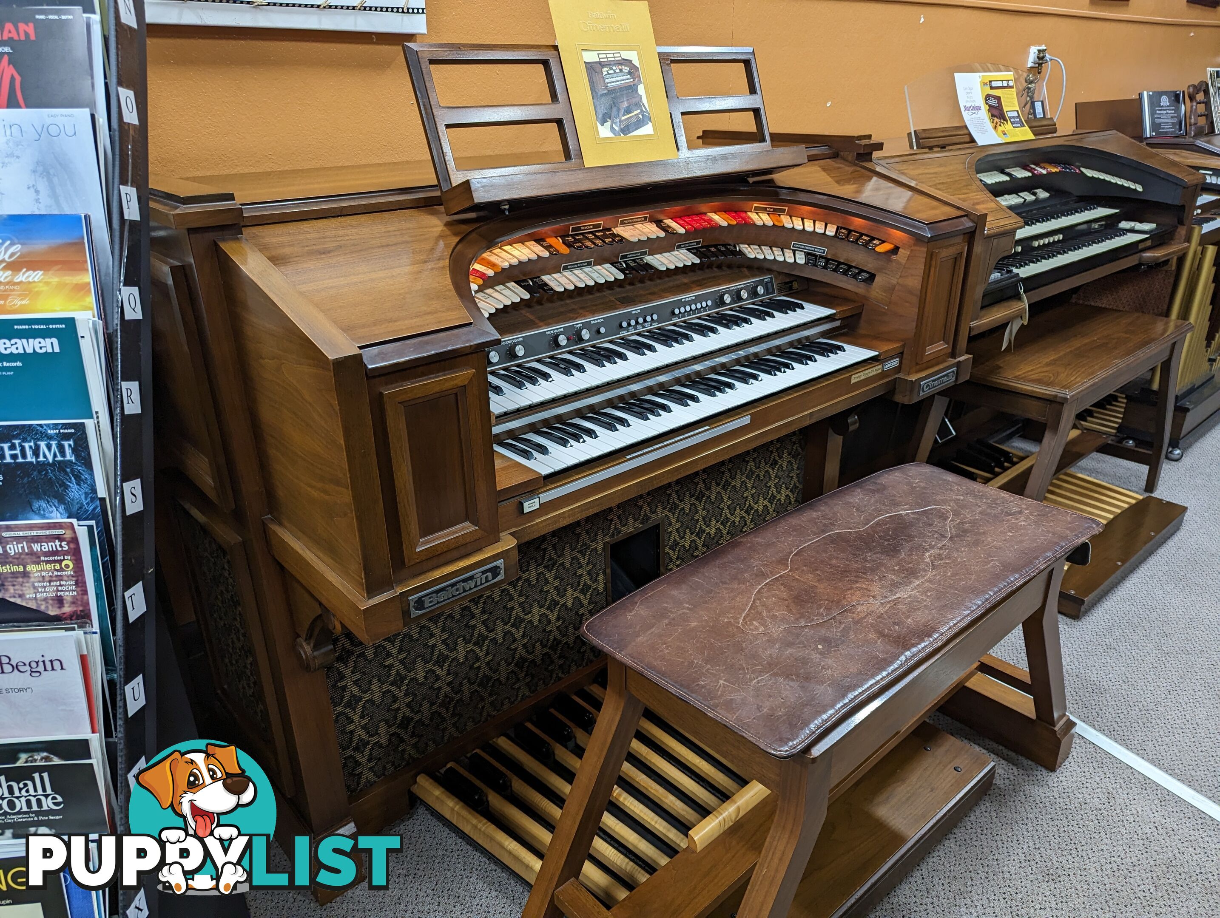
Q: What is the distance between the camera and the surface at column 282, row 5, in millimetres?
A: 1921 mm
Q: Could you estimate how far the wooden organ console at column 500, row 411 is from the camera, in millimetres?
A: 1648 mm
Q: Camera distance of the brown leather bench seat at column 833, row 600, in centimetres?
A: 153.7 cm
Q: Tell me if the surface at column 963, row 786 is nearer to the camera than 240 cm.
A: Yes
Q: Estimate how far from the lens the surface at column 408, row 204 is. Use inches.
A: 68.0 in
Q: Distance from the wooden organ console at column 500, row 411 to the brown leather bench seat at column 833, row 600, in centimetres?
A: 57.9 cm
